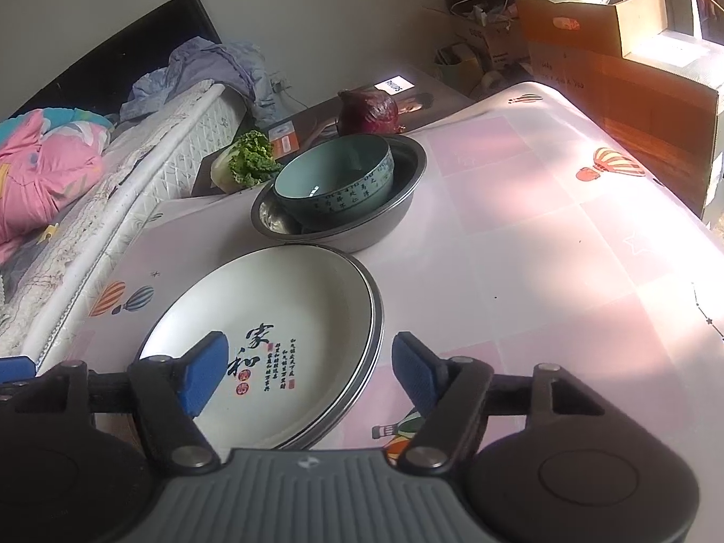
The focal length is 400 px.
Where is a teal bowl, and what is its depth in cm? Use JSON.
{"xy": [330, 176], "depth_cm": 40.2}
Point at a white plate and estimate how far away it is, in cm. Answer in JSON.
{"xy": [301, 312], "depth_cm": 28.7}
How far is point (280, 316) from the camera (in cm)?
29.4
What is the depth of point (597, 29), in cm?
57.4
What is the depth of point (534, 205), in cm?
28.8
